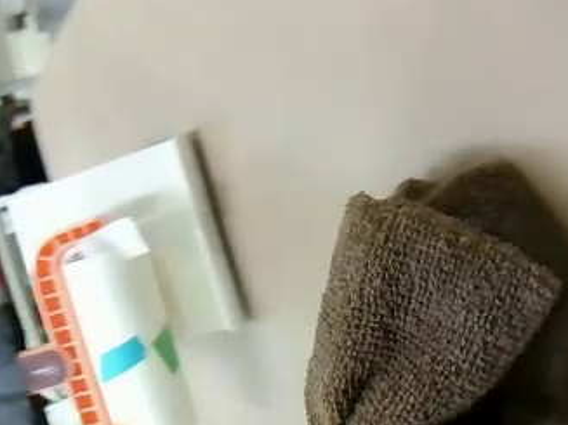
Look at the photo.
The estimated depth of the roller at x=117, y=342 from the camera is 28 centimetres.
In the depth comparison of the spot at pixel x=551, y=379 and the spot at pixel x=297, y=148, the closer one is the spot at pixel x=551, y=379.
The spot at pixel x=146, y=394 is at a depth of 28 centimetres.
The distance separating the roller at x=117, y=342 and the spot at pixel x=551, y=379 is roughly 21 centimetres.
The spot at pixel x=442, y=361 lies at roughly 11 centimetres from the camera.
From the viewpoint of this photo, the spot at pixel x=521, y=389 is 13 centimetres away.
